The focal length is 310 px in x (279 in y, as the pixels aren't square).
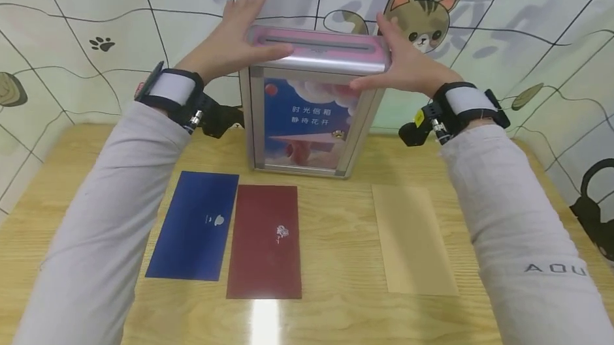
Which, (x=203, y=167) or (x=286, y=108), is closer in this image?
(x=286, y=108)

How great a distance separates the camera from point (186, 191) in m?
0.55

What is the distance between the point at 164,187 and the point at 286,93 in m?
0.23

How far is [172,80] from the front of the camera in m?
0.29

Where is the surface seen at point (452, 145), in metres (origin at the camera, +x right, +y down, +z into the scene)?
(0.148, -0.031, 0.325)

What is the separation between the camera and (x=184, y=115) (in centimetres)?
30.5

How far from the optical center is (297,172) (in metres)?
0.60

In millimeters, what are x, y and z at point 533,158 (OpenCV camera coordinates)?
(484, -32, 690)

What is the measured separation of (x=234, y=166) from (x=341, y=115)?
24.4cm

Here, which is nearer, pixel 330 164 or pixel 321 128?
pixel 321 128

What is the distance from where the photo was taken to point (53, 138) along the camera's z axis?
564mm

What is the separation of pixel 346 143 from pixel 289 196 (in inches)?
5.90

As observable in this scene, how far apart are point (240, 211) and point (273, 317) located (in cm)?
19.3

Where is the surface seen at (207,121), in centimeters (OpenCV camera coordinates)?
(-11.3, -6.5, 34.6)

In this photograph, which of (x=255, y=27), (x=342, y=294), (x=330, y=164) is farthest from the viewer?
(x=330, y=164)

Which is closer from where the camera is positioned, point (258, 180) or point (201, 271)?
point (201, 271)

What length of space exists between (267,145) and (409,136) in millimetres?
239

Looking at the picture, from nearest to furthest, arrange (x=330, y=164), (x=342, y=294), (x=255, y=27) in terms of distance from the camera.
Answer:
(x=255, y=27), (x=342, y=294), (x=330, y=164)

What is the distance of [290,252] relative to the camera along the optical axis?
0.49 metres

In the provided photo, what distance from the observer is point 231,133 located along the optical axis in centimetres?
66.3

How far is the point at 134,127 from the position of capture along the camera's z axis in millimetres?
262

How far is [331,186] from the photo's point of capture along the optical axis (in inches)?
23.16

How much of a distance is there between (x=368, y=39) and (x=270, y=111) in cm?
17.4
